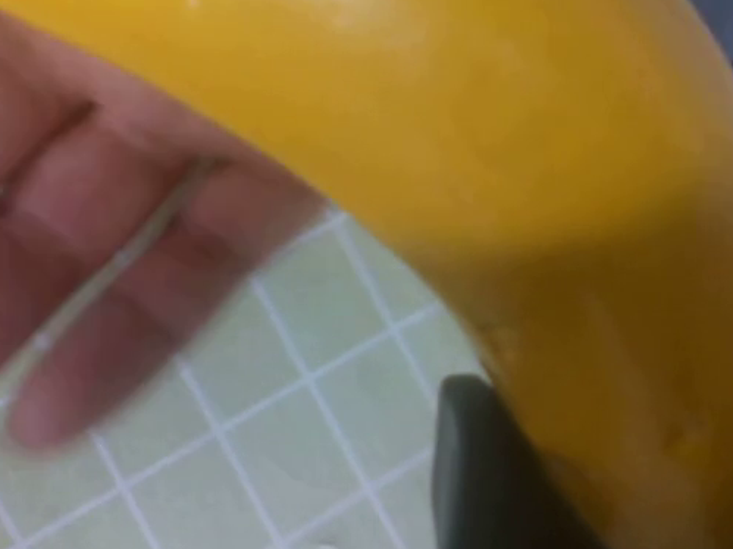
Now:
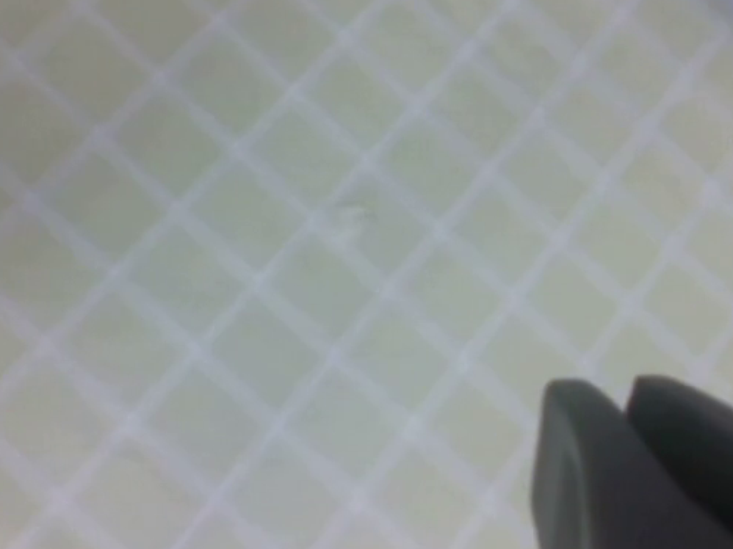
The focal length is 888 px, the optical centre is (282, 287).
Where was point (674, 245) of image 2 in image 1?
out of view
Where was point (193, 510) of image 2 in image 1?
out of view
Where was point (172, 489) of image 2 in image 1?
out of view
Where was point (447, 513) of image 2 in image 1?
out of view
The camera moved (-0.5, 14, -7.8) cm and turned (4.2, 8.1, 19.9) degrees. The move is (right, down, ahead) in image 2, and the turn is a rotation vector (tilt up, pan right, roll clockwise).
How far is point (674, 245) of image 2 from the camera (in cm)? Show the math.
Same point in image 1: out of view, so can't triangulate
Estimated depth ~ 45.9 cm
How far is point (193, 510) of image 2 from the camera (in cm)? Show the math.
Same point in image 1: out of view, so can't triangulate
Estimated depth ~ 36.6 cm
